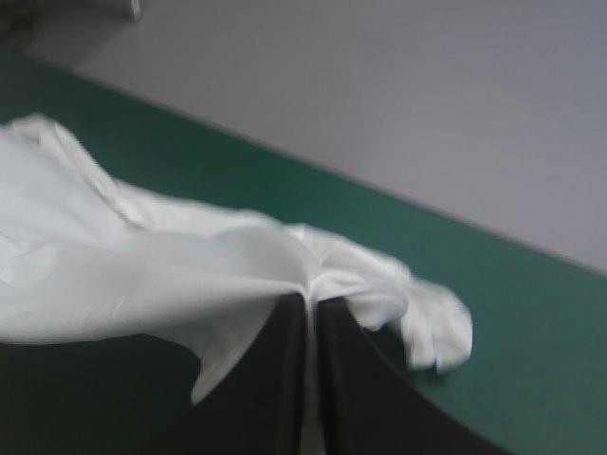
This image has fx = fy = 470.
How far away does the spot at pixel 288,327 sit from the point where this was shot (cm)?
9.8
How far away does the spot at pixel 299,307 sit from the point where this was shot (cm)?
10.8
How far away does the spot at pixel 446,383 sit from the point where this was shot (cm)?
51.0
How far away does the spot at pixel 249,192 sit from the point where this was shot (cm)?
65.4
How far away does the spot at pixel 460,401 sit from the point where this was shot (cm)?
49.9
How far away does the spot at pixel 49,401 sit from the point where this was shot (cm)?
46.2
